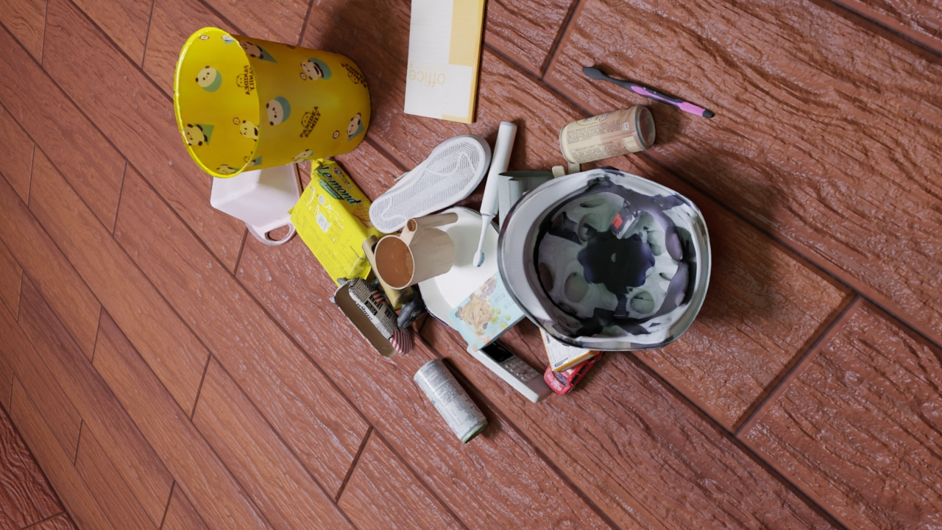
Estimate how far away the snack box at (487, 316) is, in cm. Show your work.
Edges: (460, 334), (510, 295)
Actual size ≈ 9.4 cm
Size in the image = √((510 - 460)² + (334 - 295)²) = 63 px
Focal length ≈ 680 px
Distance from the camera = focal length · actual size / size in the image = 680 · 9.4 / 63 = 101.5 cm
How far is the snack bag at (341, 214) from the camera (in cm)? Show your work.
Edges: (313, 160), (366, 279)
Actual size ≈ 24.1 cm
Size in the image = √((366 - 313)² + (279 - 160)²) = 130 px
Distance from the camera = focal length · actual size / size in the image = 680 · 24.1 / 130 = 126.1 cm
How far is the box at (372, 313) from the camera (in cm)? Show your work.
Edges: (344, 281), (406, 353)
Actual size ≈ 16.5 cm
Size in the image = √((406 - 344)² + (353 - 281)²) = 95 px
Distance from the camera = focal length · actual size / size in the image = 680 · 16.5 / 95 = 118.1 cm
